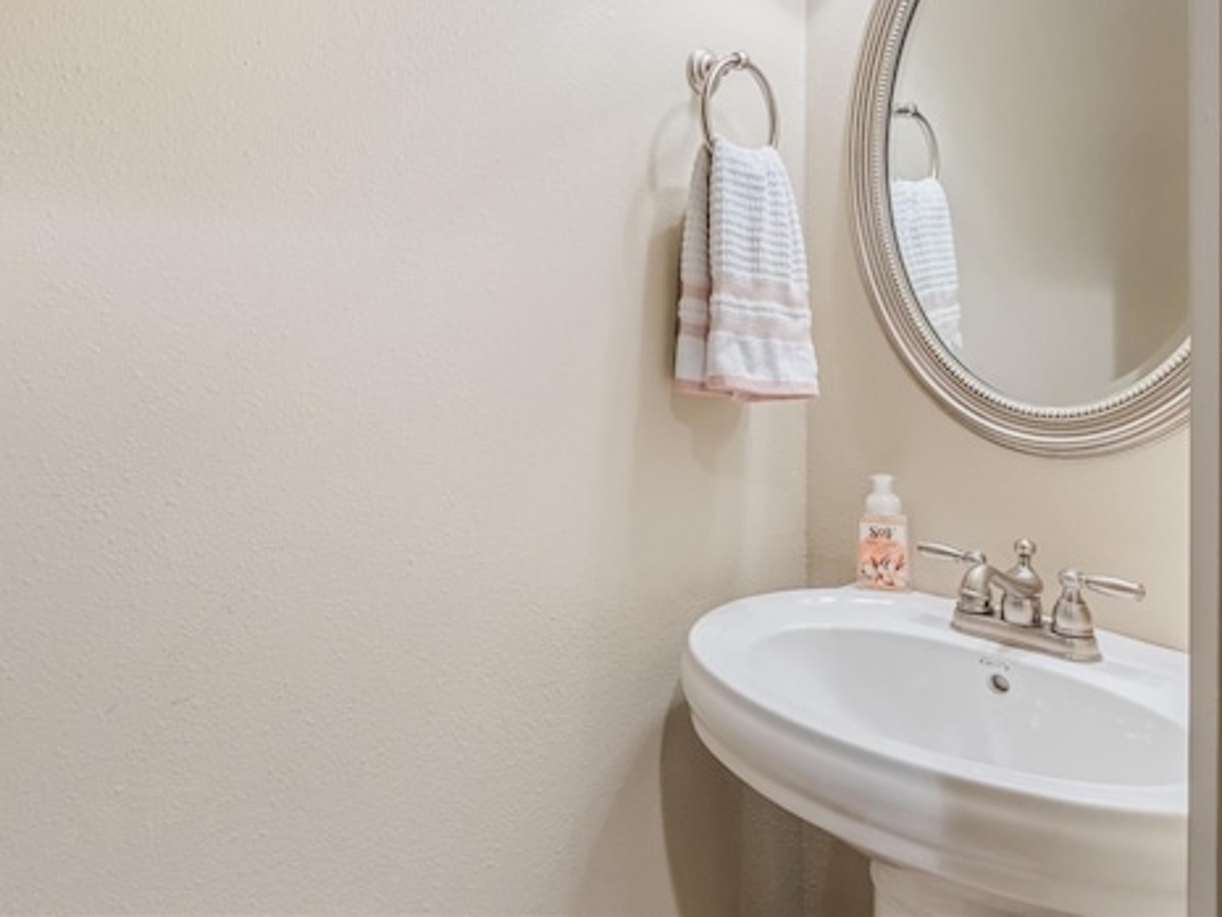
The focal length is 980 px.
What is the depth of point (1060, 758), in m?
1.118
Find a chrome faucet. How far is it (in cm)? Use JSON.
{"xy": [1028, 603], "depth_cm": 120.2}
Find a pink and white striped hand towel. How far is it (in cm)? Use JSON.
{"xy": [745, 282], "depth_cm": 131.5}
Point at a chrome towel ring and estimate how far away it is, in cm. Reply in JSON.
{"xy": [713, 74], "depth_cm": 140.1}
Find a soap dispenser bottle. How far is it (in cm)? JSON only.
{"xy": [881, 539], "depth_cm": 139.7}
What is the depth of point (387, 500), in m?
1.183
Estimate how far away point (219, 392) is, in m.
1.092
